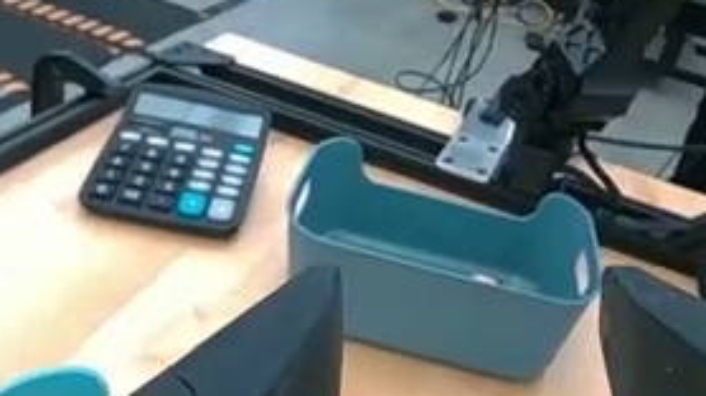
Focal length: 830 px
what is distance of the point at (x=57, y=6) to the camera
3.090 meters from the camera.
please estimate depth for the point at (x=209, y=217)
Depth: 0.606 meters.
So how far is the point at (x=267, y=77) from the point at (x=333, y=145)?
Best guess: 0.258 meters.
